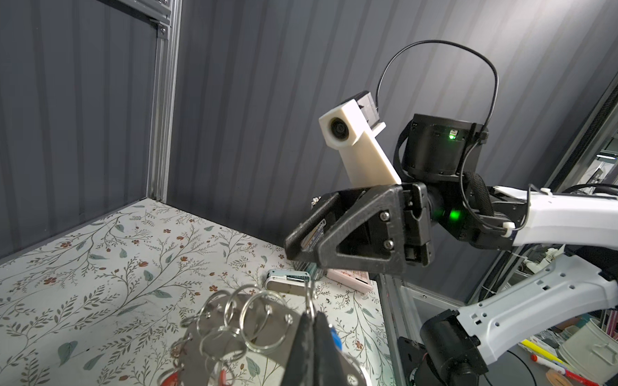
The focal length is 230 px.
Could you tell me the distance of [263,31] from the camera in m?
0.57

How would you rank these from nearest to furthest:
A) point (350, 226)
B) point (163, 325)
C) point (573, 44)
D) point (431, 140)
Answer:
point (350, 226) < point (431, 140) < point (163, 325) < point (573, 44)

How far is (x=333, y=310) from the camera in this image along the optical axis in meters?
0.53

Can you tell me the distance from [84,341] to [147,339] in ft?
0.26

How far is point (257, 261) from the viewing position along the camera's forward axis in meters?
0.59

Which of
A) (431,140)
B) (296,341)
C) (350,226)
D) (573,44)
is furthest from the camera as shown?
(573,44)

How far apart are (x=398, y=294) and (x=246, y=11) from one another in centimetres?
78.5

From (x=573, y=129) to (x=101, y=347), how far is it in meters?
0.98

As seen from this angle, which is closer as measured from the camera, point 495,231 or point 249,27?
point 495,231

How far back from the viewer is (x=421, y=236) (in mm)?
193

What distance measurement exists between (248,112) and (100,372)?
54.1 centimetres

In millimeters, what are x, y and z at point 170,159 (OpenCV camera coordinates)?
(-416, -93, 711)

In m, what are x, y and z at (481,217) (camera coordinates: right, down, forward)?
(0.183, 0.025, 0.246)

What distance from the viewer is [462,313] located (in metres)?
0.38

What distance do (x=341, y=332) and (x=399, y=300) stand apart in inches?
8.90

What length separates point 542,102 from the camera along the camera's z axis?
20.46 inches

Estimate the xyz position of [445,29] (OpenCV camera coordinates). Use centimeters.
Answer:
(29.9, -33.5, 50.9)

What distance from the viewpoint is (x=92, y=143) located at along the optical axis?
0.51 m

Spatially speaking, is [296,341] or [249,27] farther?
[249,27]

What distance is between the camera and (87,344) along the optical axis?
0.34 m

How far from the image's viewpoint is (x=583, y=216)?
0.28 meters

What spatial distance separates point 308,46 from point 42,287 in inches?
26.04

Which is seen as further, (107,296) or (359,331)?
(359,331)
